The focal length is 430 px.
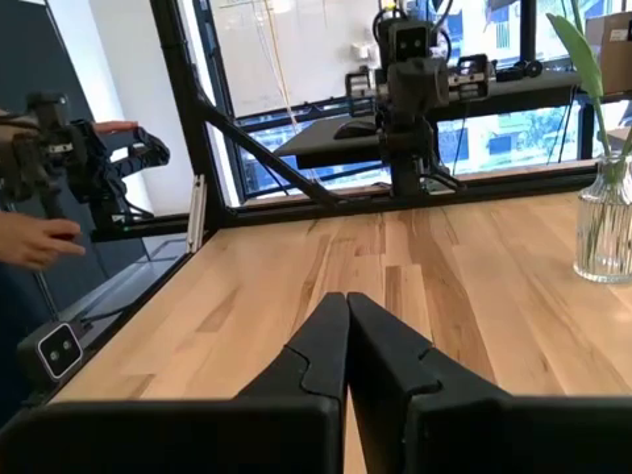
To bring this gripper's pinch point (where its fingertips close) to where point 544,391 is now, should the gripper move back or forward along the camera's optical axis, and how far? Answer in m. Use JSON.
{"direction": "forward", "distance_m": 0.211}

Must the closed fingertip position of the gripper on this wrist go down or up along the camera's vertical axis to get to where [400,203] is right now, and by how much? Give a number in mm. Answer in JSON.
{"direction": "up", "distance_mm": 78}

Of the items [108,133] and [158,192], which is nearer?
[108,133]

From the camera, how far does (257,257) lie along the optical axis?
65.8 cm

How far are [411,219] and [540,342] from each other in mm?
365

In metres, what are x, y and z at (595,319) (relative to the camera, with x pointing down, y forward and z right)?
(0.075, 0.392, 0.256)

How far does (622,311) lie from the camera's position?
1.301 feet

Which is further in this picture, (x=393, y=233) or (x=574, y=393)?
(x=393, y=233)

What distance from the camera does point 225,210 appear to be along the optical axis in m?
0.812

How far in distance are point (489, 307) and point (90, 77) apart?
3.478m

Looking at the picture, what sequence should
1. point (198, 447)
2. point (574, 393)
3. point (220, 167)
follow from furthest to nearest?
point (220, 167) > point (574, 393) > point (198, 447)

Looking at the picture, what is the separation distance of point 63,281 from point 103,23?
2096 millimetres

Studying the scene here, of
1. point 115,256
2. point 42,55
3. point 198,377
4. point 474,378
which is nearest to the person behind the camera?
point 474,378

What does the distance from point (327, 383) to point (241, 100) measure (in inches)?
140.74

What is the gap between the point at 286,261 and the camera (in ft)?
2.048

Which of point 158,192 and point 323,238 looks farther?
point 158,192

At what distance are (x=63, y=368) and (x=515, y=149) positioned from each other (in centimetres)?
321.5

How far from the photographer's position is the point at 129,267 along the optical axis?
3.141 metres

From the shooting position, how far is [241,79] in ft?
11.013

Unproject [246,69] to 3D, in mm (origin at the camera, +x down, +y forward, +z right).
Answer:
(-1312, 3331, -543)

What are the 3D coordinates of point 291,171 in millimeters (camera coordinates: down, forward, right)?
(-120, 791, -45)

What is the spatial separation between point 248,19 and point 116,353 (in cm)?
330.4

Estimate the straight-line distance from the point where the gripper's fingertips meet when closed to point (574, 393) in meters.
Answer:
0.291

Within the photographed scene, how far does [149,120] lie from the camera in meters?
3.532

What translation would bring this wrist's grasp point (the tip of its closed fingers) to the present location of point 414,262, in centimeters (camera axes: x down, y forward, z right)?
(1.5, 44.8, 11.8)

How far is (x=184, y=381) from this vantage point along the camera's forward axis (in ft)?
1.297

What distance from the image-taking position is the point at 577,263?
0.471m
